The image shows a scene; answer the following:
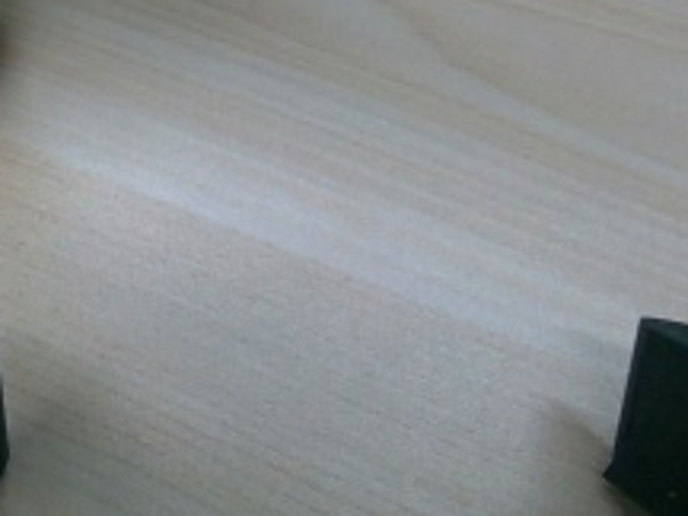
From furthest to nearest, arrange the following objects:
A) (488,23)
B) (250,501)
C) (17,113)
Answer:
(488,23) > (17,113) > (250,501)

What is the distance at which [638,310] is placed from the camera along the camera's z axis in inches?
6.22

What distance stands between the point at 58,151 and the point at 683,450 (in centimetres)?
14.1

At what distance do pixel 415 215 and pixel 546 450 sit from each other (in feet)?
0.191

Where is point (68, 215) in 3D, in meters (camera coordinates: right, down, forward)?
(-0.064, -0.010, 0.153)

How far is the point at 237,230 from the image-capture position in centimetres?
15.7

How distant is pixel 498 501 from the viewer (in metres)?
0.133

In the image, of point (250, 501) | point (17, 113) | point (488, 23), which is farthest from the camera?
point (488, 23)

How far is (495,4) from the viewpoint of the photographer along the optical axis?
0.669ft

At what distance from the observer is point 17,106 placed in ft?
0.551

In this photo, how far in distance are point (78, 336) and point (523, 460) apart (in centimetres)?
9.3

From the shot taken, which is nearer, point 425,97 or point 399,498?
point 399,498

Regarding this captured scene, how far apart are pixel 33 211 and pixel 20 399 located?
4.6 centimetres

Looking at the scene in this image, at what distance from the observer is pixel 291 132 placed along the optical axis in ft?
0.568

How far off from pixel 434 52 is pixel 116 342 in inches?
4.48

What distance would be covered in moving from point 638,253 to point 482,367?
0.048 m

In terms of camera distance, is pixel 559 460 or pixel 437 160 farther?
pixel 437 160

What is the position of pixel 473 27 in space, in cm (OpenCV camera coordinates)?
(3.4, -6.3, 19.9)

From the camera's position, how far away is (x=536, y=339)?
151 millimetres

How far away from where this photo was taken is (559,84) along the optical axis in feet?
0.625

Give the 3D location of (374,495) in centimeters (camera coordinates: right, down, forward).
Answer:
(0.5, 4.5, 13.1)

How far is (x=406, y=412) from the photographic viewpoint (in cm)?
14.0

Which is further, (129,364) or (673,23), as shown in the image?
(673,23)
